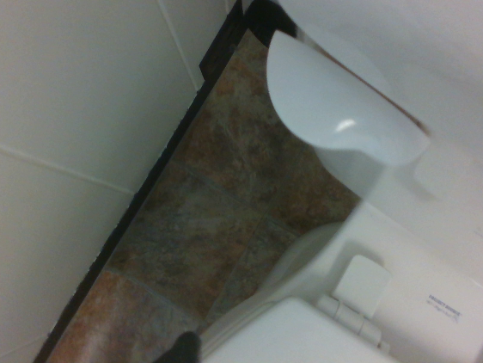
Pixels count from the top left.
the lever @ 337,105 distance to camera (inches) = 7.7
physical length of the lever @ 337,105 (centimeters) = 6.6
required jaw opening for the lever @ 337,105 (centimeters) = 2.9
